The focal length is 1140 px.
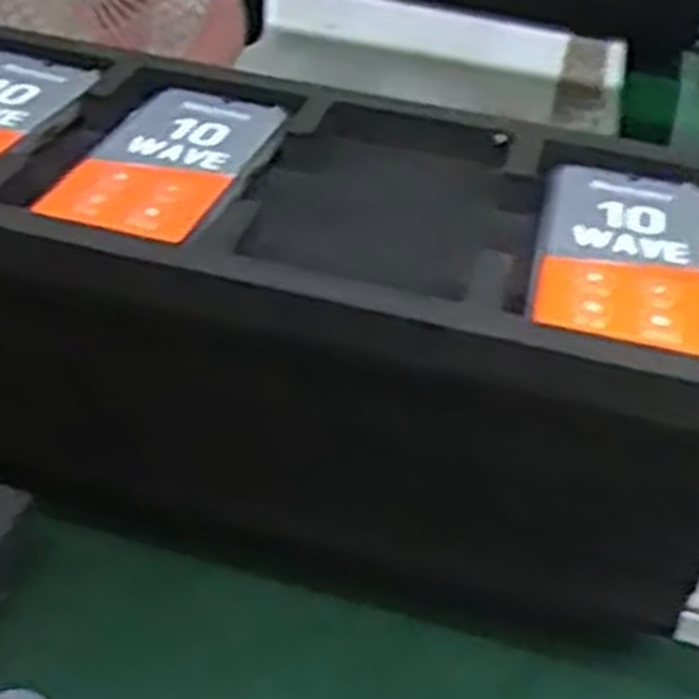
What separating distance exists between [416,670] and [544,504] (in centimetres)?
10.2

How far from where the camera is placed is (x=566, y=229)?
1.821ft

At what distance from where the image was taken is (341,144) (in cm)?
62.8

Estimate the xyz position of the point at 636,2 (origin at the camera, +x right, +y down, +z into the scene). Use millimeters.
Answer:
(318, -386, 1288)

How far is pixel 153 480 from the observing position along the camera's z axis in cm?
56.8

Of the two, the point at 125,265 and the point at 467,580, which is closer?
the point at 125,265

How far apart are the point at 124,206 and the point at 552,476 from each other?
0.230m

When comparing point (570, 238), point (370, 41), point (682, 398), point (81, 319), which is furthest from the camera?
point (370, 41)

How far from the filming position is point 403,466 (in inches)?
20.45

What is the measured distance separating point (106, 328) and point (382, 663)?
0.669 ft

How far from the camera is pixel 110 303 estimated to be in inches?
19.02

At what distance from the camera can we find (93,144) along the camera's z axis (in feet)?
1.946

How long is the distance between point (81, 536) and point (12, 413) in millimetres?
76

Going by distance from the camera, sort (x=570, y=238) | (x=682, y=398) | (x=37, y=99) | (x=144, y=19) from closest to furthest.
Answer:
(x=682, y=398)
(x=570, y=238)
(x=37, y=99)
(x=144, y=19)

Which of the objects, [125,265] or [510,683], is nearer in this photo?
[125,265]

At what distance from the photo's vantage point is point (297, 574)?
580 millimetres

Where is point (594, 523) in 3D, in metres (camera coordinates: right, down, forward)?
(0.107, 0.076, 0.516)

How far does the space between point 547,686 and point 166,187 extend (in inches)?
11.54

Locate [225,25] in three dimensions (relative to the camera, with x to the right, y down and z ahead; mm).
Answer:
(-96, -252, 877)

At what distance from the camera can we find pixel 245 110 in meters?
0.632

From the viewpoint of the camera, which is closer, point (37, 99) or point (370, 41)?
point (37, 99)

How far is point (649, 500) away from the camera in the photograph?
0.496 meters

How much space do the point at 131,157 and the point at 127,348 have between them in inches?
4.88
